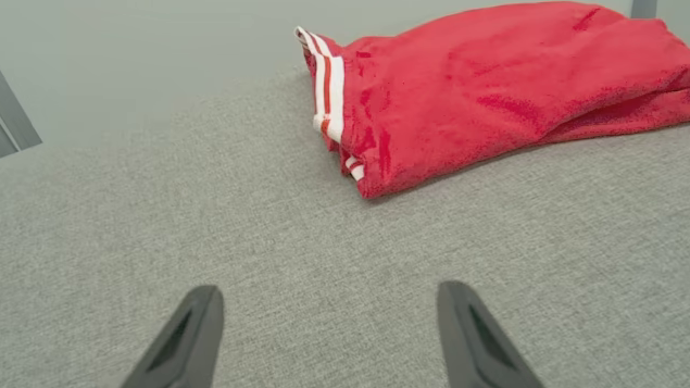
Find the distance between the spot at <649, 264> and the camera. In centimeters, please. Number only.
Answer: 21.5
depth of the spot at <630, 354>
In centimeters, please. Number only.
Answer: 18.5
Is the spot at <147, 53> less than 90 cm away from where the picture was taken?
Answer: Yes.
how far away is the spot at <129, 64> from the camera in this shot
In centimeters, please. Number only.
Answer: 70.8
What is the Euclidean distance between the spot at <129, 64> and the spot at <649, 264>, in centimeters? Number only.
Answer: 66.6
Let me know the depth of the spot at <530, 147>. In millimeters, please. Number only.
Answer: 286
